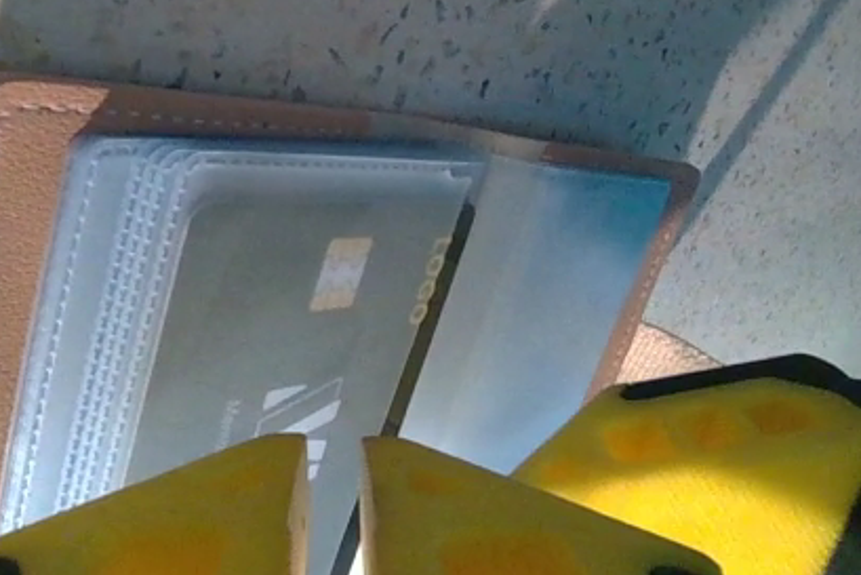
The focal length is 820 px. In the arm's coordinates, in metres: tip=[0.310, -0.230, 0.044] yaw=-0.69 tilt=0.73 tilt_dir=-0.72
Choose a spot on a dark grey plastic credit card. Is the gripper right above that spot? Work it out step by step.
Dark grey plastic credit card: at (262, 348)
Spot straight below the gripper: (232, 389)
Gap right in the picture ~ 0.005 m
Gap up in the picture ~ 0.004 m
Picture right, in the arm's axes = (cos(yaw), sin(yaw)) = (cos(-0.69), sin(-0.69)) = (0.771, -0.637)
Picture up, in the arm's axes = (-sin(yaw), cos(yaw)) = (0.637, 0.771)
Move = gap right * picture right + gap up * picture up = 0.005 * (0.771, -0.637) + 0.004 * (0.637, 0.771) = (0.006, 0.000) m
Target = tip + move = (0.310, -0.230) + (0.006, 0.000) = (0.316, -0.230) m
Length of the move = sqrt(0.006**2 + 0.000**2) = 0.006 m
Lined up (within 0.02 m)? 0.006 < 0.02, so yes
